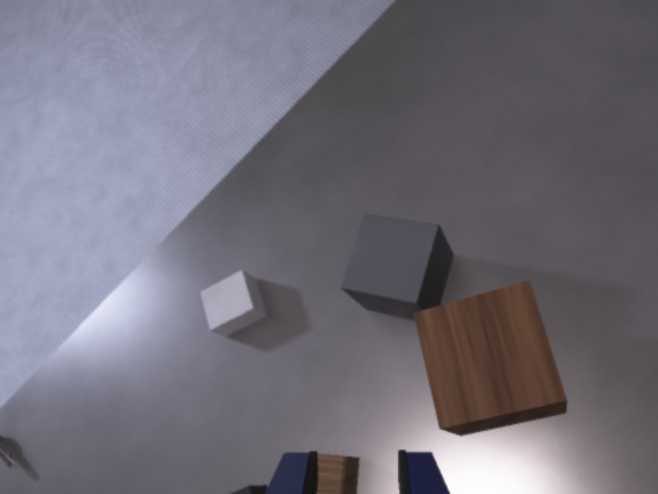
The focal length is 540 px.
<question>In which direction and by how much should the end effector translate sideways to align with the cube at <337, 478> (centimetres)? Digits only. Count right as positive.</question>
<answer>-1.0</answer>
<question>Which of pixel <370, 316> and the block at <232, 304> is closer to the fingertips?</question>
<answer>pixel <370, 316></answer>
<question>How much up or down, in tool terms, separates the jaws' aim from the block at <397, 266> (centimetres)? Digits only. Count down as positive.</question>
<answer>-1.9</answer>
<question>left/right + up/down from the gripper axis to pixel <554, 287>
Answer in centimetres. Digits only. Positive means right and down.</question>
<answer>(+9.2, -0.6)</answer>
